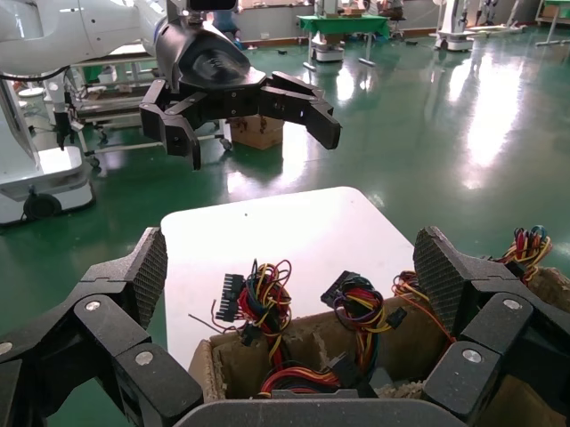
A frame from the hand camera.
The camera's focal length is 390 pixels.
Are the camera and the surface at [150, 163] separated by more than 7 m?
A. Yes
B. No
B
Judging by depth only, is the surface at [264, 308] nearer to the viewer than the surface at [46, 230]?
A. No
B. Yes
B
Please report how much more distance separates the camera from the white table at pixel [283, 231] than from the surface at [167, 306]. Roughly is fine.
0.2 m.
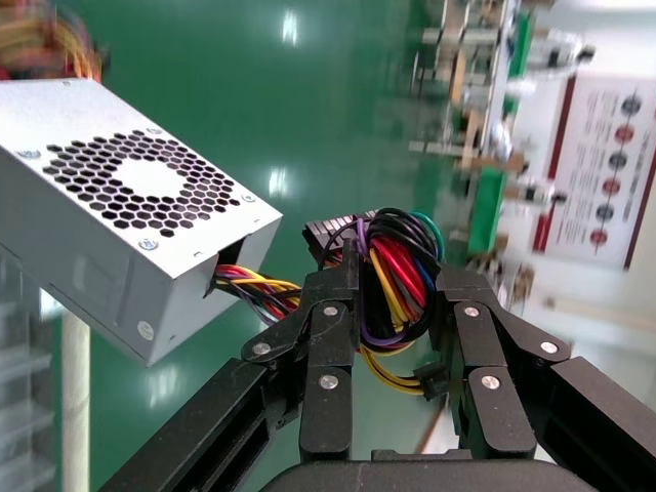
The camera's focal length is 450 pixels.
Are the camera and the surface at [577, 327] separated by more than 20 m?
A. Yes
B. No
B
